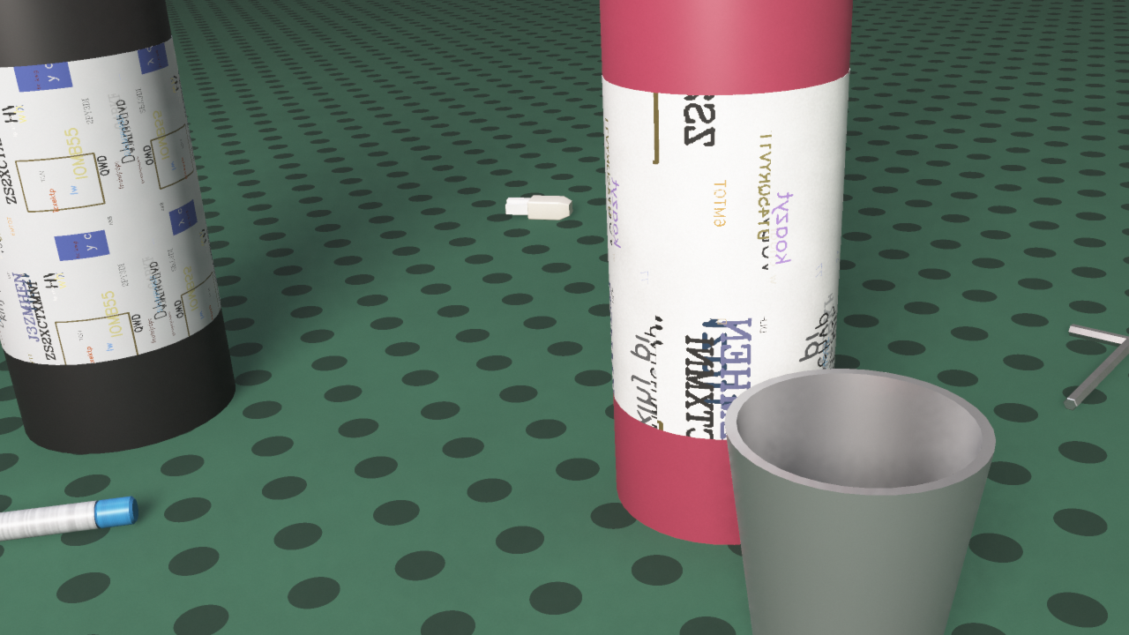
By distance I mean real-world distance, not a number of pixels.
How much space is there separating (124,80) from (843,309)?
13.45 inches

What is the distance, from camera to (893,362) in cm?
48.8

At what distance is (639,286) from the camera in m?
0.346

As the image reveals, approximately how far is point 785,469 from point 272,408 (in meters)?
0.252

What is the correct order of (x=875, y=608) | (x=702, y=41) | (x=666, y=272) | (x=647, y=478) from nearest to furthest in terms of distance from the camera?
(x=875, y=608) → (x=702, y=41) → (x=666, y=272) → (x=647, y=478)

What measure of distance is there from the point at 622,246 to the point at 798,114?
69 millimetres

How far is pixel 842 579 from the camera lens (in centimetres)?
26.1

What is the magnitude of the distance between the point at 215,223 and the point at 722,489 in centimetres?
48.1

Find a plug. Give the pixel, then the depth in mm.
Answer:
[541, 207], 699 mm

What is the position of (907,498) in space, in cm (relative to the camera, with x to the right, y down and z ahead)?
(7.7, 4.1, 24.8)

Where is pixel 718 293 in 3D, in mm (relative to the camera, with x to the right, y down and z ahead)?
(46, -7, 333)

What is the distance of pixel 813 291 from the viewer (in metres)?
0.341

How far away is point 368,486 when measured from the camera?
0.413 meters

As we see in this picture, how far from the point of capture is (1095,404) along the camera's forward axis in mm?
444

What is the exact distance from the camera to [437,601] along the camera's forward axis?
34.7 cm

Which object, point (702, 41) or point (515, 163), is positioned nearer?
point (702, 41)

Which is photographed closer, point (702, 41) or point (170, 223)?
point (702, 41)

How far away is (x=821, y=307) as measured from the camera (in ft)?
1.139
